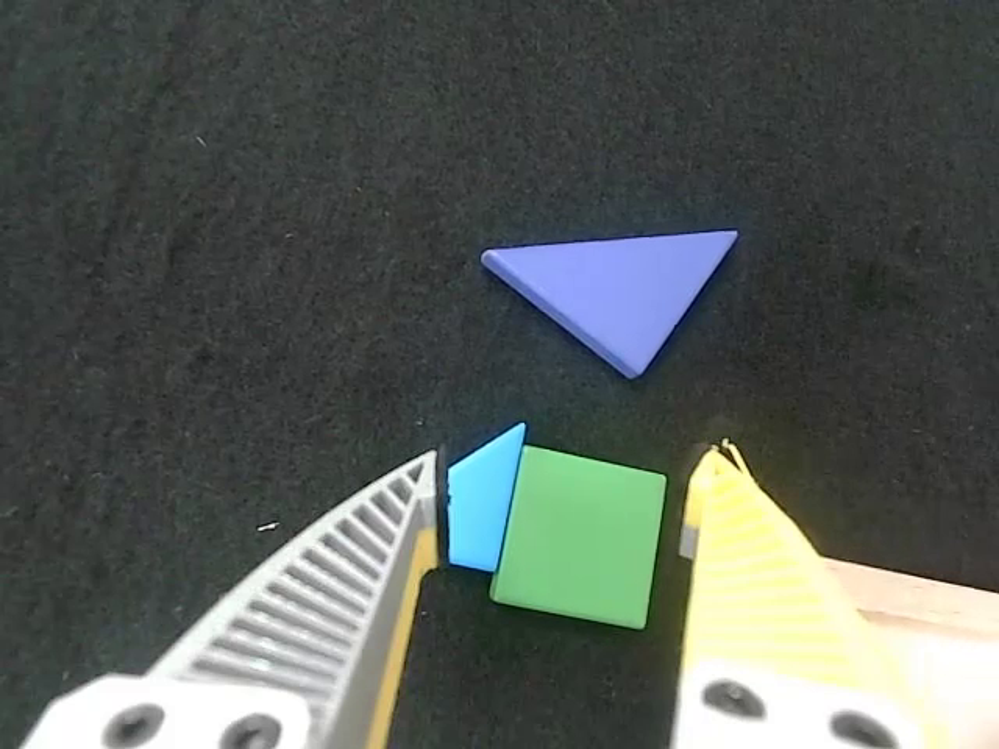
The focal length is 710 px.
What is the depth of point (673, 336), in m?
0.178
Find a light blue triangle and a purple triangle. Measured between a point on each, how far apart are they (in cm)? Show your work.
Light blue triangle: at (486, 503), depth ~ 15.5 cm
Purple triangle: at (622, 289), depth ~ 17.0 cm
Offset across the image ~ 5.8 cm
Depth offset = 17.0 - 15.5 = 1.5 cm
Straight-line distance = sqrt(offset across the image**2 + depth offset**2) = sqrt(5.8**2 + 1.5**2) = 6.0 cm
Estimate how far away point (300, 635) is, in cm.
8.7
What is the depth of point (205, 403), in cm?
15.8
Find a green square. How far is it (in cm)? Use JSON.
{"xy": [581, 536], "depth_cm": 15.7}
